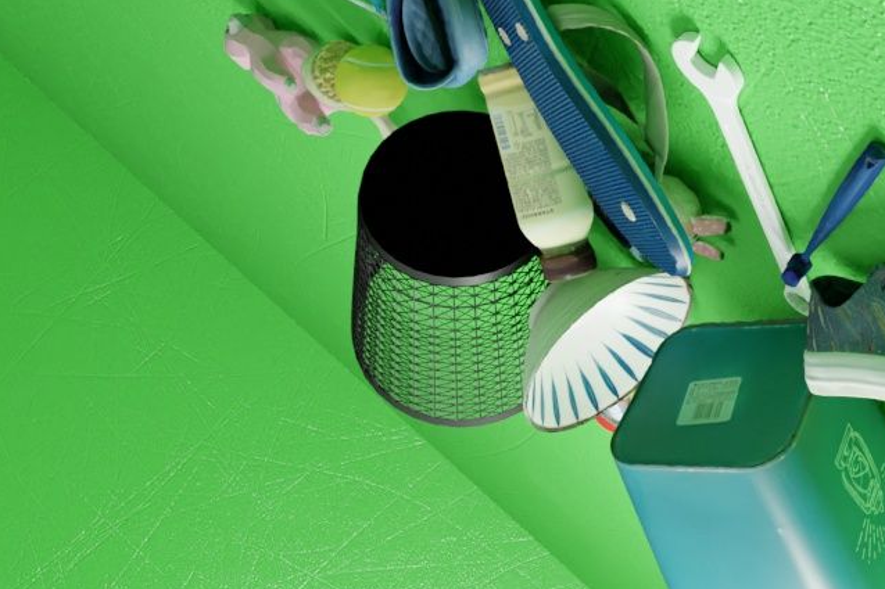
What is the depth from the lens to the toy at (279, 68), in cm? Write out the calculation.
Opposite edges: (227, 20), (332, 129)
Real size parallel to the image plane: about 15.7 cm
Size in pixels = sqrt((332 - 227)^2 + (129 - 20)^2) = 151 px
Focal length: about 1270 px
Depth = focal length * real size / size in pixels = 1270 * 15.7 / 151 = 132.0 cm
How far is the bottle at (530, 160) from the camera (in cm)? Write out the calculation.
Opposite edges: (509, 64), (572, 278)
Real size parallel to the image plane: about 16.2 cm
Size in pixels = sqrt((572 - 509)^2 + (278 - 64)^2) = 223 px
Depth = focal length * real size / size in pixels = 1270 * 16.2 / 223 = 92.3 cm
